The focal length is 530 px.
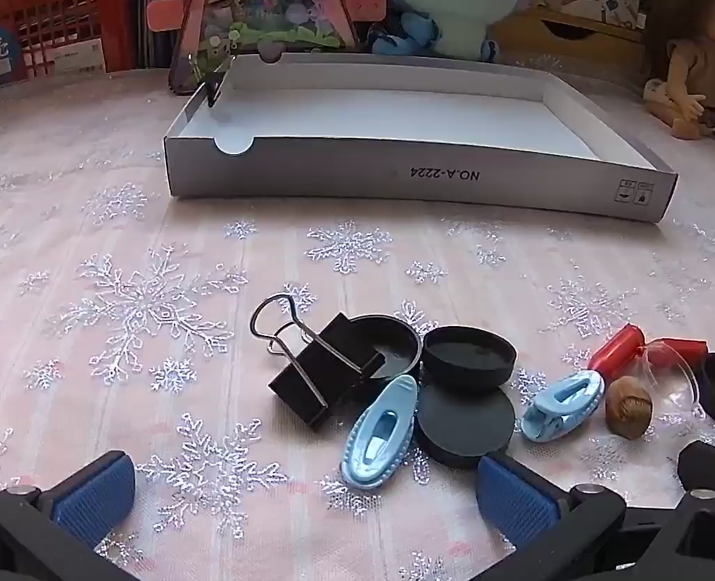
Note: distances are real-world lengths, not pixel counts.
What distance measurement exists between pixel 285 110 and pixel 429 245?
206 millimetres

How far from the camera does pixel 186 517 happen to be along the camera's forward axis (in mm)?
133

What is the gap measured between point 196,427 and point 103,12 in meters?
0.503

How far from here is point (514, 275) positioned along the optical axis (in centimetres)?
23.7

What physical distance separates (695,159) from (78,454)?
20.81 inches

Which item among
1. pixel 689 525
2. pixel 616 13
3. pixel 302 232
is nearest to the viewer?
pixel 689 525

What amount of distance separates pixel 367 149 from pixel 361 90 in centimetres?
21.1

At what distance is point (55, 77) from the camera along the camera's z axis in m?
0.476

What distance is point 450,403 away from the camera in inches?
6.57

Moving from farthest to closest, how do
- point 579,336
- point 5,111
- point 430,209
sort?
1. point 5,111
2. point 430,209
3. point 579,336

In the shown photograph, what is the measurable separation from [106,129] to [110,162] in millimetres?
76

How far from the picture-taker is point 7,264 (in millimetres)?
221

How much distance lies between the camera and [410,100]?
0.429 meters

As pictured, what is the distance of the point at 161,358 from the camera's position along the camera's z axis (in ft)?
0.597

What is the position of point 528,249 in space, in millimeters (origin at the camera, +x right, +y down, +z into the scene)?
(86, -21, 255)

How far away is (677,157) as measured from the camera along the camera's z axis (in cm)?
41.3

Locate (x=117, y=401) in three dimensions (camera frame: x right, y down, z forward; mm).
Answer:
(-81, 37, 163)

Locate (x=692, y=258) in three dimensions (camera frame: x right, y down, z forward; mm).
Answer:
(204, -23, 272)

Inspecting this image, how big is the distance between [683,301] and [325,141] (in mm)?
203

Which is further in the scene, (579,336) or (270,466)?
(579,336)

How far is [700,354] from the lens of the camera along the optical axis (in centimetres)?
19.0

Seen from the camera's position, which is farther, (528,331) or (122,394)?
(528,331)

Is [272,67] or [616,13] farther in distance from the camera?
[616,13]
